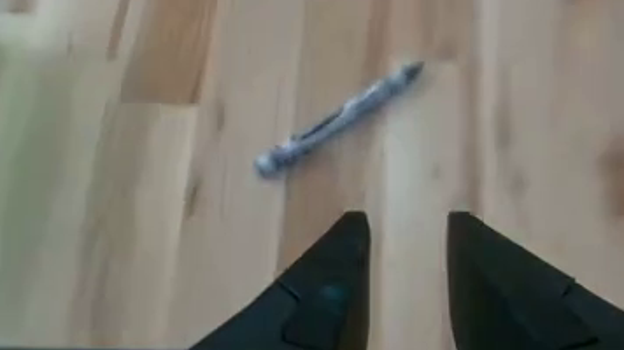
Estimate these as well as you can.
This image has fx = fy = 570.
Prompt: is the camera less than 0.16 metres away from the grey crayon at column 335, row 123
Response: no

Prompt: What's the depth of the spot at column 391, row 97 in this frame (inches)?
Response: 10.4 inches

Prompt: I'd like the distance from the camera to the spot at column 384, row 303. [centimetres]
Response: 24.0 centimetres

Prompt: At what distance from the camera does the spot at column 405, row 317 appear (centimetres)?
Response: 23.8 centimetres

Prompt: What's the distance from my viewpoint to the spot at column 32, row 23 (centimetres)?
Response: 28.8 centimetres

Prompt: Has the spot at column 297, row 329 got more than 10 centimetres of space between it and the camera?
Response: no

